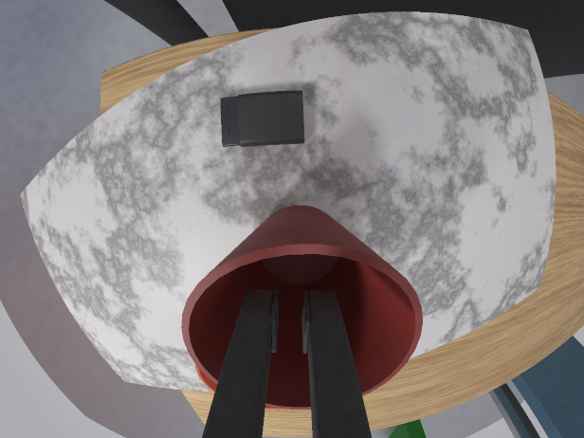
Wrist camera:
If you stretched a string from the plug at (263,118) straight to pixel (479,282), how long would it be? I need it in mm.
Around 251 millimeters.
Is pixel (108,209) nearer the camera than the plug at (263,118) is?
no
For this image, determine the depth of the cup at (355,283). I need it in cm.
The cup at (355,283) sits about 13.6 centimeters away.
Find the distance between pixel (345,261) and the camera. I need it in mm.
Its depth is about 155 millimeters.
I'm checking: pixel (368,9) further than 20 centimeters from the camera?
yes
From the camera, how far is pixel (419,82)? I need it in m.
0.133 meters, roughly.
